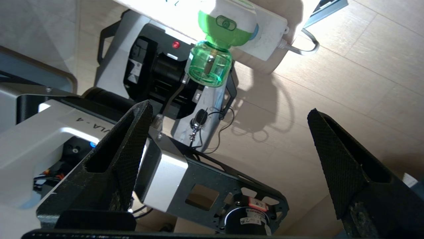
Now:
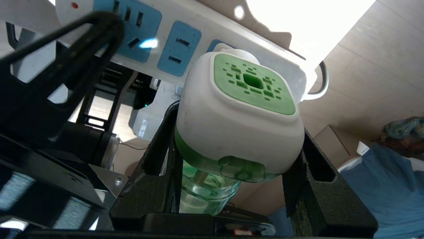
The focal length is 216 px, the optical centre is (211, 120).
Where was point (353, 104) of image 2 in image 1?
[399, 137]
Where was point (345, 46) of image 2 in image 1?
[382, 74]
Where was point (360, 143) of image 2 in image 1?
[406, 175]
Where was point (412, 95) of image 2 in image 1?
out of view
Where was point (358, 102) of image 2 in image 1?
[404, 135]
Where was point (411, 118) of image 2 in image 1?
out of view
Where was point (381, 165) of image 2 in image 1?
out of view
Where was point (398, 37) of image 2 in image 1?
out of view
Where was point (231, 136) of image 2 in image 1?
[219, 16]
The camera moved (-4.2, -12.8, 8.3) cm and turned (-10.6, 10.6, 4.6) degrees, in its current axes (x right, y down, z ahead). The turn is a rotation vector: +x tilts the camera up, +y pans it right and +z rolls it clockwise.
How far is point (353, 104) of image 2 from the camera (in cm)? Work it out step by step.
In image 1: (399, 137)
Lens distortion: small
With the camera's turn undone = (399, 137) rotated by (10.6, -10.6, -4.6) degrees = (338, 85)
Parallax in y = 85 − 104 = -19 px
Pixels from centre = 85 − 120 = -35 px
Depth = (focal length × move down − pixels from centre × move ahead) / parallax = (216 × (-12.8) − (-35) × 8.3) / (-19) = (-2764.8 − (-290.5)) / (-19) = -2474.3 / (-19) = 130.2 cm
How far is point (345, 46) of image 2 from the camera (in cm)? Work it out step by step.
In image 1: (382, 74)
Lens distortion: small
With the camera's turn undone = (382, 74) rotated by (10.6, -10.6, -4.6) degrees = (327, 27)
Parallax in y = 27 − 46 = -19 px
Pixels from centre = 27 − 120 = -93 px
Depth = (focal length × move down − pixels from centre × move ahead) / parallax = (216 × (-12.8) − (-93) × 8.3) / (-19) = (-2764.8 − (-771.9)) / (-19) = -1992.9 / (-19) = 104.9 cm
